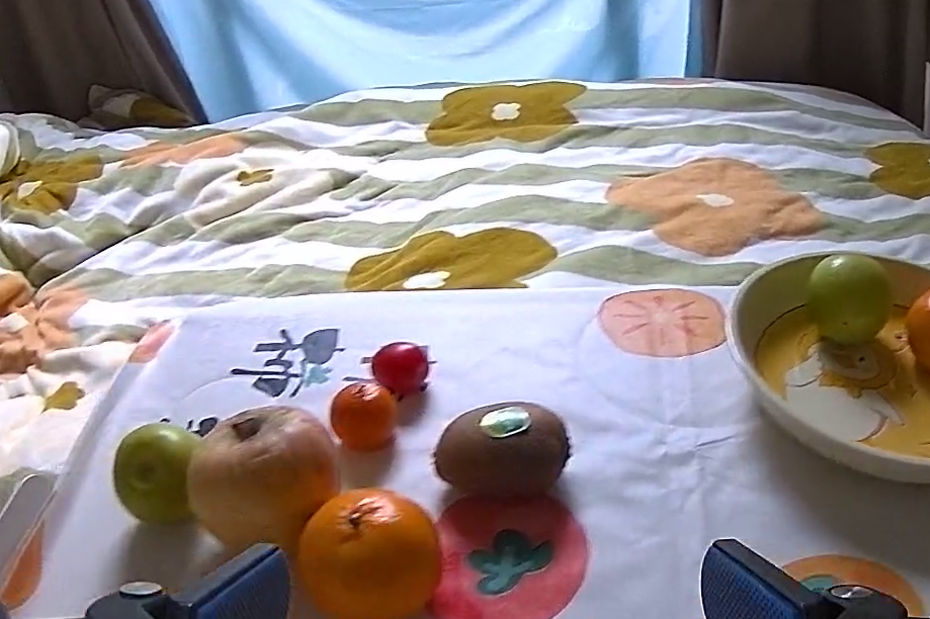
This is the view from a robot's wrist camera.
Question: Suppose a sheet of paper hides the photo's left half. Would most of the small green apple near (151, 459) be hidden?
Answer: Yes.

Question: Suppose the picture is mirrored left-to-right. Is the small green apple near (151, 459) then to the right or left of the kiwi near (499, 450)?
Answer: Right.

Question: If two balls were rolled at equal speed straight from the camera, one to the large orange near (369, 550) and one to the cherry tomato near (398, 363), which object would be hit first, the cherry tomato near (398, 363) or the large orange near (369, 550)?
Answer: The large orange.

